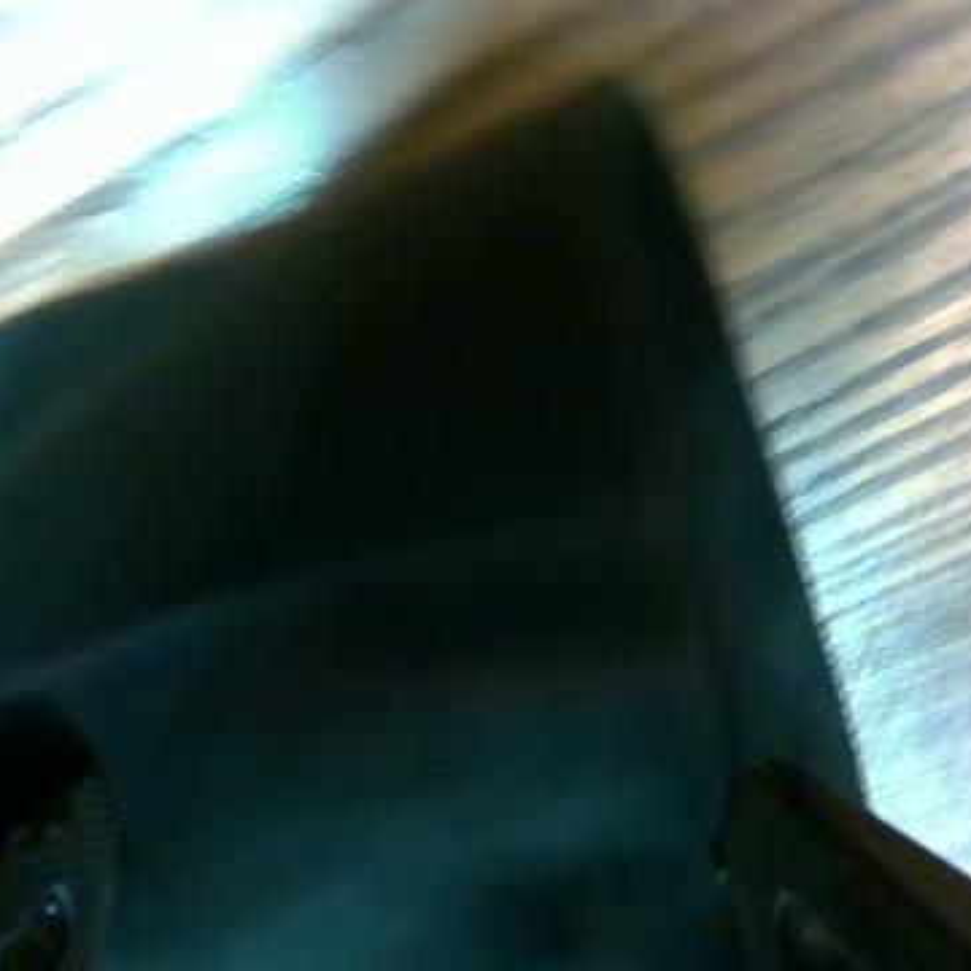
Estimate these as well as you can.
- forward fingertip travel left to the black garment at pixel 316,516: 2.1 cm
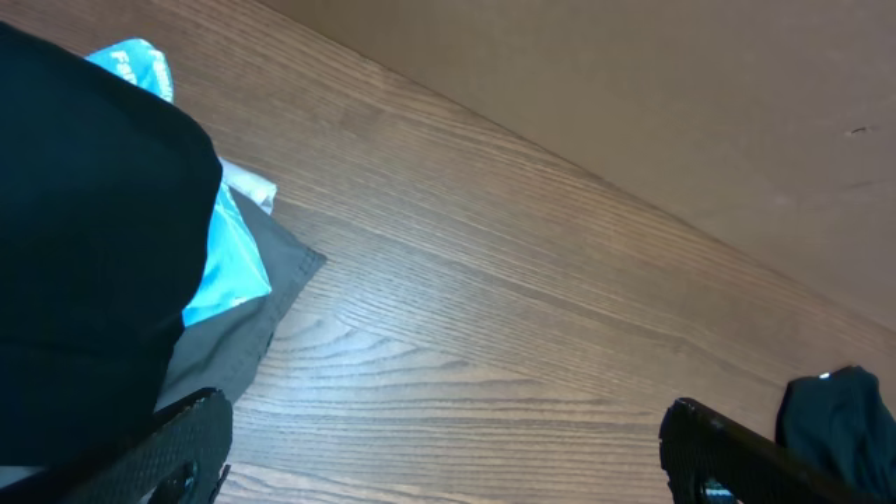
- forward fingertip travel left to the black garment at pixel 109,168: 15.0 cm
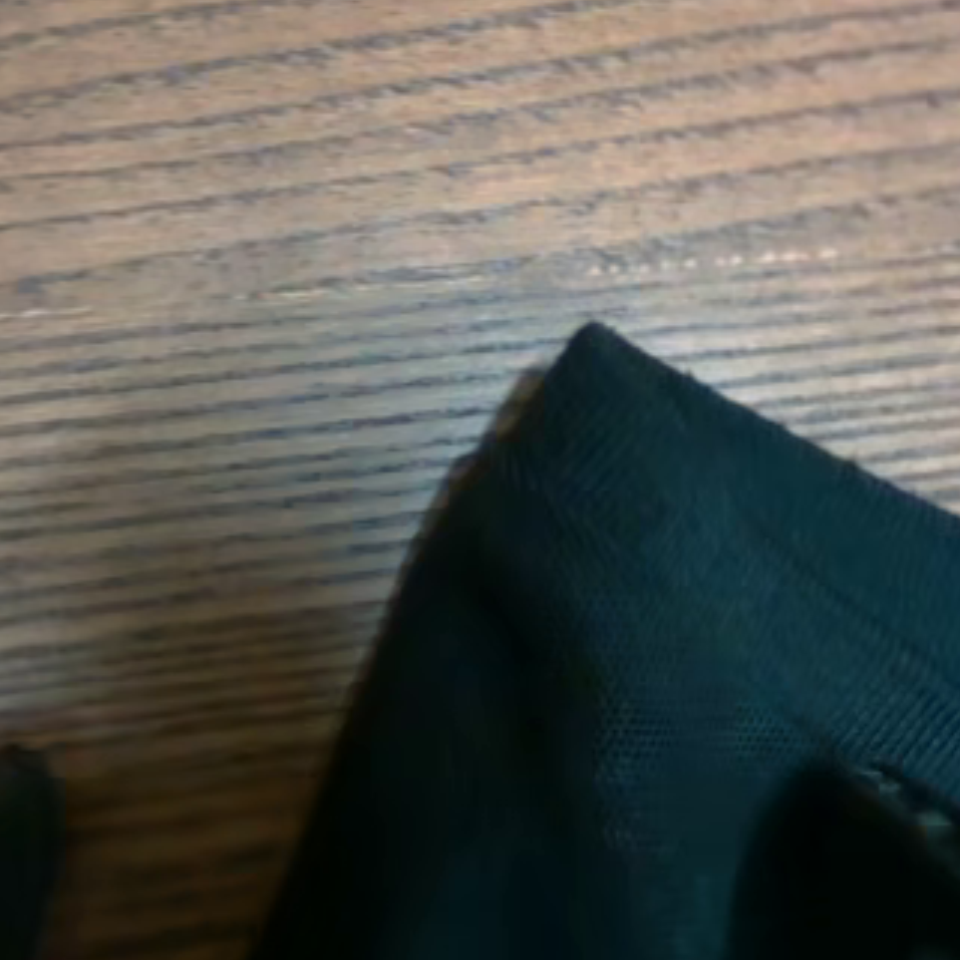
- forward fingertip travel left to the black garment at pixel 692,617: 1.6 cm
